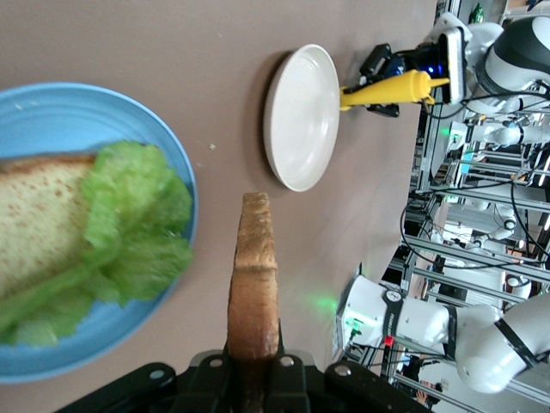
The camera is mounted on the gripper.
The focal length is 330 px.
Camera-wise, the spot at (168, 217) or the spot at (90, 102), which is closer?
=> spot at (90, 102)
Camera-wise, the spot at (186, 287) or the spot at (339, 91), which is closer?
=> spot at (186, 287)
Camera-wise, the spot at (357, 264) or the spot at (320, 314), which is closer?
=> spot at (320, 314)
How far does the camera sit from the spot at (2, 225) (meters)?
=> 0.20
